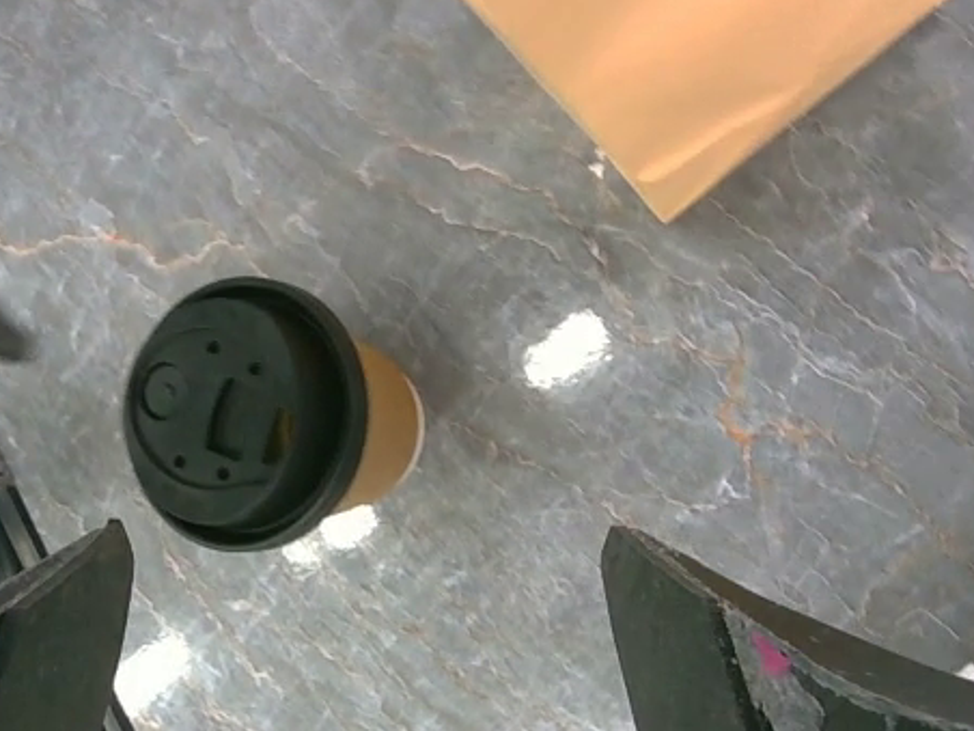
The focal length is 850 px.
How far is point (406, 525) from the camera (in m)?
0.346
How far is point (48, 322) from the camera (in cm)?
43.4
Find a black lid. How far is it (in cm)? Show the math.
Pixel: (244, 408)
Edges: (246, 279), (246, 548)
Size in the image = 548 − 279 = 269 px
Actual size ≈ 8.6 cm
Depth = focal length × actual size ÷ size in the image = 850 × 8.6 ÷ 269 = 27.2 cm
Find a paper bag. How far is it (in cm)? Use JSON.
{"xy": [686, 31], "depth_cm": 19.6}
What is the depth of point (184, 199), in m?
0.401
